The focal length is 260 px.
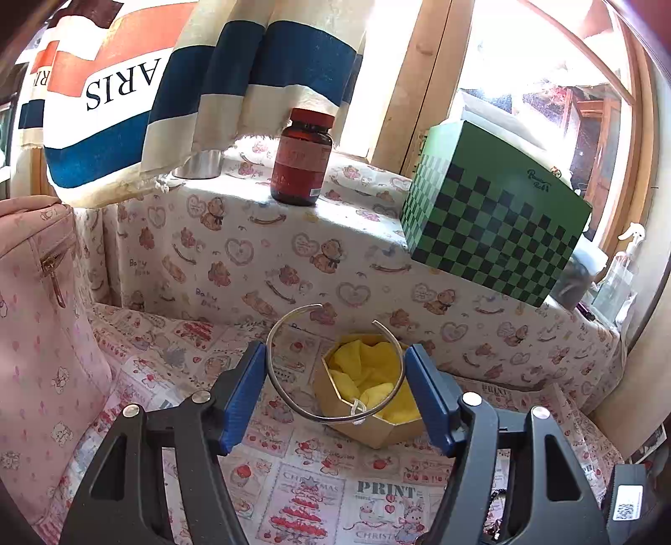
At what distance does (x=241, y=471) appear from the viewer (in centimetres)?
14.5

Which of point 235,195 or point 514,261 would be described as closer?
point 514,261

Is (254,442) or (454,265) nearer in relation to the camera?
(254,442)

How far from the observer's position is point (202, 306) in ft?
1.026

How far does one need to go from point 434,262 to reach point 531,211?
0.109 metres

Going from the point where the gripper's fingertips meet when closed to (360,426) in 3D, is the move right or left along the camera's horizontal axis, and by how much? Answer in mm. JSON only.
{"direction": "right", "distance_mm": 23}

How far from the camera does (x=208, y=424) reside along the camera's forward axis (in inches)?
2.54

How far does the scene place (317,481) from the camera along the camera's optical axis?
0.512ft

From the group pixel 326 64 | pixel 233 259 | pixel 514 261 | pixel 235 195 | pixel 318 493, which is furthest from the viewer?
pixel 233 259

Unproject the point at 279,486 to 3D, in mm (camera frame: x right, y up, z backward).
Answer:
(-40, -153, -142)

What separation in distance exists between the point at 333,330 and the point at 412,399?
12.3 centimetres

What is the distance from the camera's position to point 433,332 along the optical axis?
28.9cm

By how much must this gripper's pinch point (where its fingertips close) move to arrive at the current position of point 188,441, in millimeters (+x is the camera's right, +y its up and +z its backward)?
(-40, -10, 78)

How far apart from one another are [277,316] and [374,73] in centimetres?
39.5

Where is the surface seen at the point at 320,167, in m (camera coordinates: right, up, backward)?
(-0.014, 0.116, -0.247)

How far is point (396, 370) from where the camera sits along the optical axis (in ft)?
0.863

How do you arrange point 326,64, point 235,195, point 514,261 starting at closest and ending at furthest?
1. point 326,64
2. point 514,261
3. point 235,195

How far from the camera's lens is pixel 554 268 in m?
0.198

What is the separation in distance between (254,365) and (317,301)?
0.623 feet

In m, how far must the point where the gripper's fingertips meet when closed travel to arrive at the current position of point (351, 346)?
0.148

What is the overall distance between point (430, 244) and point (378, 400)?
0.459ft

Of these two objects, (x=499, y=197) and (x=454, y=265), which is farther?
(x=454, y=265)

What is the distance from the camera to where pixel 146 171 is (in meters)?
0.158

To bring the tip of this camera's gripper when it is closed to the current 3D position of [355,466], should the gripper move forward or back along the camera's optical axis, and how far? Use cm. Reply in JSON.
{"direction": "forward", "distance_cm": 4.6}

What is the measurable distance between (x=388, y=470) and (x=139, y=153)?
43.7 cm

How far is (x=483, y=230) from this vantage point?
19.7 centimetres

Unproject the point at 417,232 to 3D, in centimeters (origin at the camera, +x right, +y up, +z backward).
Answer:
(7.7, 4.4, -22.7)
